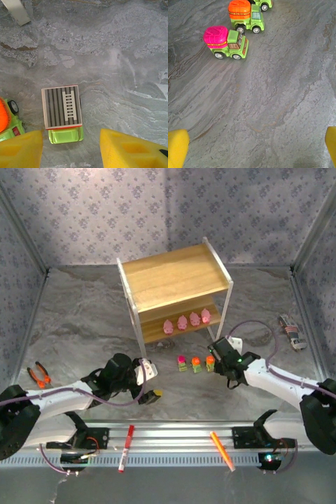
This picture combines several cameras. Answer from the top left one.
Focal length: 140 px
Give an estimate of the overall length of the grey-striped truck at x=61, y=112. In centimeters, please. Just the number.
4.2
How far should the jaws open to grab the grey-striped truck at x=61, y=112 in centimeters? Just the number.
2.5
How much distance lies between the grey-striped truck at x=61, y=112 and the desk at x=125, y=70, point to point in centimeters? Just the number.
7.9
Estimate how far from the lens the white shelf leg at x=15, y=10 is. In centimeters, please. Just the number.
11.0
